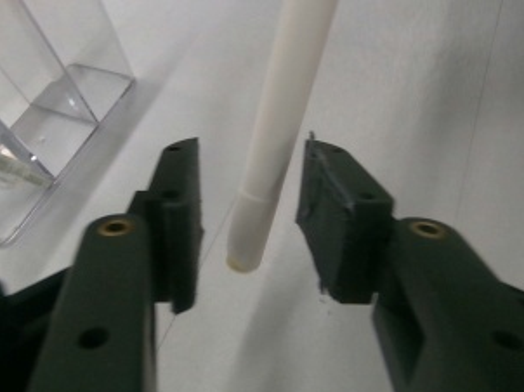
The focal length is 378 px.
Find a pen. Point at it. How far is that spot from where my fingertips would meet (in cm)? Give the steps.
Where the fingertips would meet: at (242, 191), depth ~ 10.8 cm
Pen: at (276, 131), depth ~ 10.0 cm
Forward = object depth - fingertip depth = 10.0 - 10.8 = -0.8 cm
Right of the fingertips ~ 0.9 cm
Down from the fingertips ~ -1.6 cm
Straight-line distance = sqrt(forward**2 + right**2 + down**2) = sqrt((-0.8)**2 + 0.9**2 + (-1.6)**2) = 2.0 cm
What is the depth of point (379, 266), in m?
0.085
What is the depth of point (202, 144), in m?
0.198
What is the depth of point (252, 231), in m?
0.119
